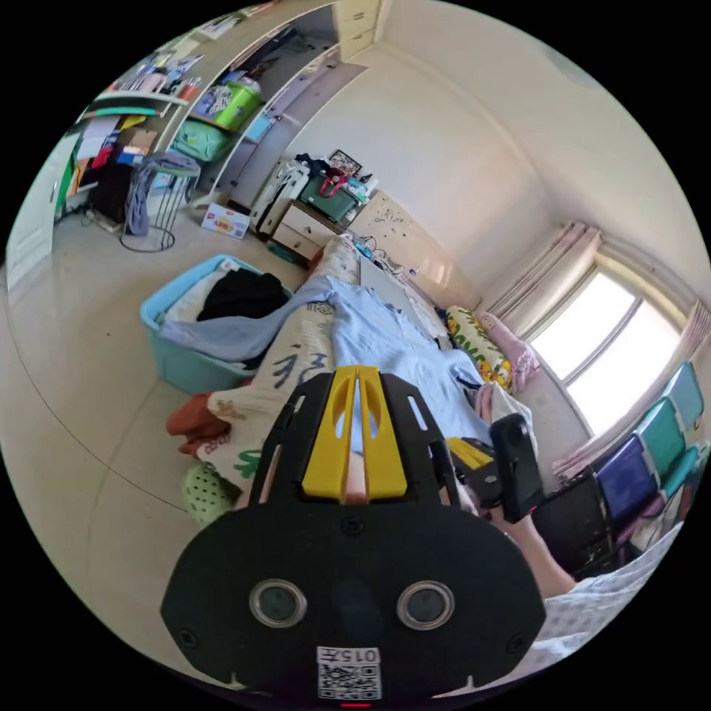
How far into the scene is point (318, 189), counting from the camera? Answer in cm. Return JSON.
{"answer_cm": 150.4}
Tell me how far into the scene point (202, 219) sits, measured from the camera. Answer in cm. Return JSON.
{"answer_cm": 115.6}
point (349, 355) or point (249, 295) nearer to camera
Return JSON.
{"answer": "point (349, 355)"}
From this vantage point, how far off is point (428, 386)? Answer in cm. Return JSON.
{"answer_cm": 55.3}
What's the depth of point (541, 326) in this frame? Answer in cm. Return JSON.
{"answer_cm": 185.3}
